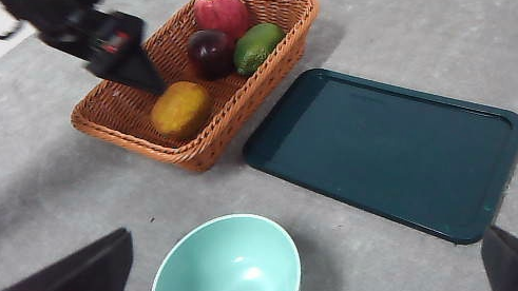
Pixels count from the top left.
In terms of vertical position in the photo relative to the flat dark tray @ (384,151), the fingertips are further down.
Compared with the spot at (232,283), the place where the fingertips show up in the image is higher.
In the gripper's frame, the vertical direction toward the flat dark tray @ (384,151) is down.
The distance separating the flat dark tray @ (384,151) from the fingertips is 0.374 m.
